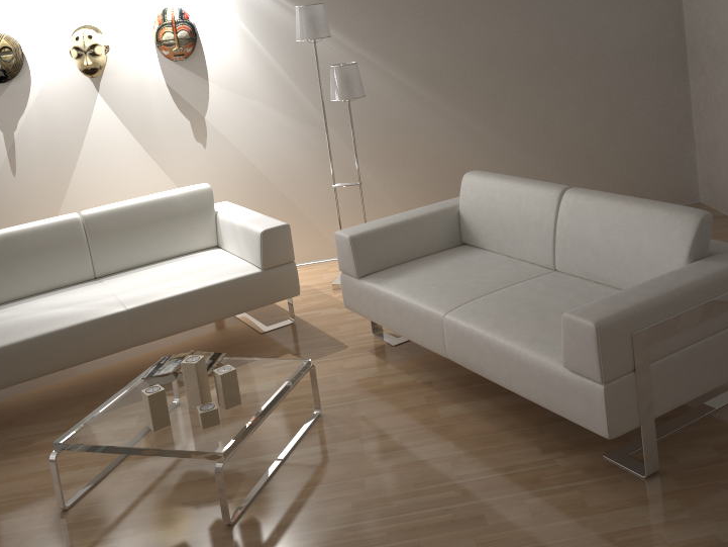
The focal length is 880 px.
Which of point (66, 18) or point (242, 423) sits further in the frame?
point (66, 18)

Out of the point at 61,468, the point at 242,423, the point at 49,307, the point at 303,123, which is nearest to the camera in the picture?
the point at 242,423

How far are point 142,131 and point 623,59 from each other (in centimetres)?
314

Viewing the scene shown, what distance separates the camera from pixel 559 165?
5.81 meters

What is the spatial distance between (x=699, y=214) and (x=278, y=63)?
3.04 meters

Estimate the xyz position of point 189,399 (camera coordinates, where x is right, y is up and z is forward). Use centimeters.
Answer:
(-65, -46, 344)

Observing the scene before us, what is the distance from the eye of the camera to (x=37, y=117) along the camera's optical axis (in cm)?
543

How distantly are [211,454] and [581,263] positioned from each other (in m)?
1.66

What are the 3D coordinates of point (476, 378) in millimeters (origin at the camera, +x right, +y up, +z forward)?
(482, -439, 3938)

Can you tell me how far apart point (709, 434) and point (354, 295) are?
1.68 meters

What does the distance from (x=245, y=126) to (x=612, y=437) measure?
11.0ft

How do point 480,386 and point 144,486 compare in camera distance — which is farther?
point 480,386

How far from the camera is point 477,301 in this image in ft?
12.0

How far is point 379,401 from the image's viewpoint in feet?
12.7

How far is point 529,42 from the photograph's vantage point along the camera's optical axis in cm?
556

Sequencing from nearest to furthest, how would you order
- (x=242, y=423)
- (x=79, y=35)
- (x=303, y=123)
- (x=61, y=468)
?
(x=242, y=423), (x=61, y=468), (x=79, y=35), (x=303, y=123)

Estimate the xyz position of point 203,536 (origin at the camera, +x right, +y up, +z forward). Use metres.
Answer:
(-0.53, -0.84, 3.13)

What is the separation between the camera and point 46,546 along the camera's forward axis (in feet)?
10.5

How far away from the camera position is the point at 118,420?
136 inches

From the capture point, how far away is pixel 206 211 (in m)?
5.01

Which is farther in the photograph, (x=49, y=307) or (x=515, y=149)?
(x=515, y=149)

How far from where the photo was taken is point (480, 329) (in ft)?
11.3

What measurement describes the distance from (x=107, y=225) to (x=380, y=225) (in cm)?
153
